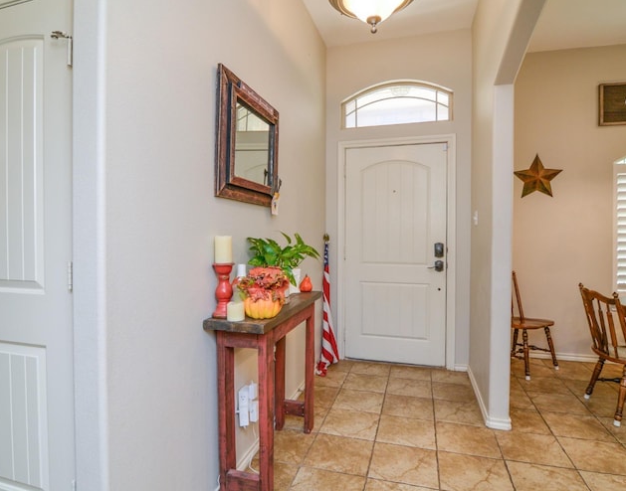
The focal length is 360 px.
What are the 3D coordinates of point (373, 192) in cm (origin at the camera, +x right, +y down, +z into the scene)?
(60, -53, 355)

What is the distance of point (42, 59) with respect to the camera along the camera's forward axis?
4.08 feet

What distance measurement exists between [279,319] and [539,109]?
143 inches

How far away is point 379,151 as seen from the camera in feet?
11.6

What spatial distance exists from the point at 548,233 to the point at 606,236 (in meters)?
0.50

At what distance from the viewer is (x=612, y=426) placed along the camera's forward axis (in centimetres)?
233

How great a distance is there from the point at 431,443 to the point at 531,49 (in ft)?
12.5

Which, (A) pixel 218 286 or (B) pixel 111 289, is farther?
(A) pixel 218 286

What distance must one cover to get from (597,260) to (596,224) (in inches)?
14.4

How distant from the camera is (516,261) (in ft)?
12.2

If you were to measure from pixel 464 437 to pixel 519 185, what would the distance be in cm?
264

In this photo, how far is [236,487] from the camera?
1.60m

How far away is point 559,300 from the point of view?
3.65 metres

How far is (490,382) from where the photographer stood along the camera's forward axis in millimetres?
2355

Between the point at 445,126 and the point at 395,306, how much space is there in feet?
5.81

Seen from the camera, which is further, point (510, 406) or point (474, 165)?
point (474, 165)

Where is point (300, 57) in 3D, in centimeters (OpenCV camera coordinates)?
(-10, -148, 282)

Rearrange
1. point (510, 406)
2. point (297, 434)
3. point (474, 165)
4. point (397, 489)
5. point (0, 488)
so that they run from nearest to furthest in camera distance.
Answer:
point (0, 488), point (397, 489), point (297, 434), point (510, 406), point (474, 165)

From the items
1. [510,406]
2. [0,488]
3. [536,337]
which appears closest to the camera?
[0,488]

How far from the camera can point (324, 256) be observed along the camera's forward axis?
11.7ft

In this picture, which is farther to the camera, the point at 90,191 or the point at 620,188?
the point at 620,188

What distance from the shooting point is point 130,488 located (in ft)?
3.83

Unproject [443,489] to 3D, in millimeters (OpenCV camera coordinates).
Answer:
(640, 1199, 1752)
